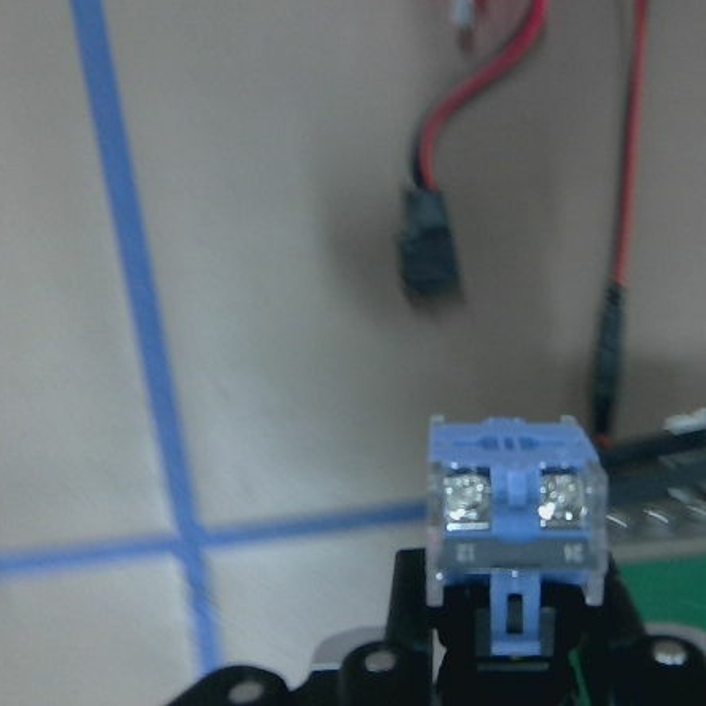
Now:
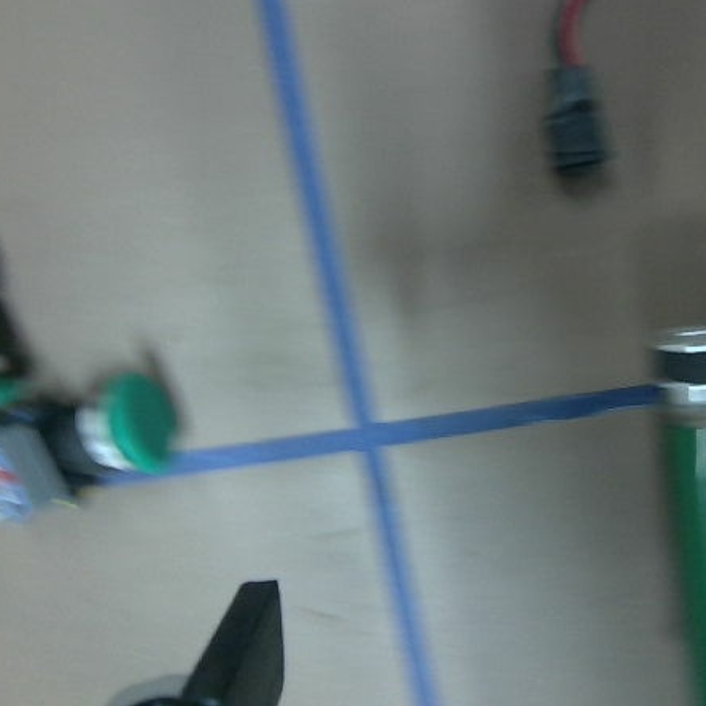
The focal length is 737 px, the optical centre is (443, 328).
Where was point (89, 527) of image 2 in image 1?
out of view
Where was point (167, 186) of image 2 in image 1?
out of view
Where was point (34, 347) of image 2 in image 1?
out of view
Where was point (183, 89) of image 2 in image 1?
out of view
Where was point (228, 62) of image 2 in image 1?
out of view
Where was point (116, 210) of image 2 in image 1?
out of view
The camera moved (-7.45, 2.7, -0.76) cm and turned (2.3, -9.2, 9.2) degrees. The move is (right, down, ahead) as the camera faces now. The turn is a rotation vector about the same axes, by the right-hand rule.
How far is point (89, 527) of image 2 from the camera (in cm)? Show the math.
Same point in image 1: out of view, so can't triangulate
Depth ≈ 31.2 cm
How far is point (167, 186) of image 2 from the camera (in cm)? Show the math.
Same point in image 1: out of view, so can't triangulate
Depth ≈ 28.3 cm
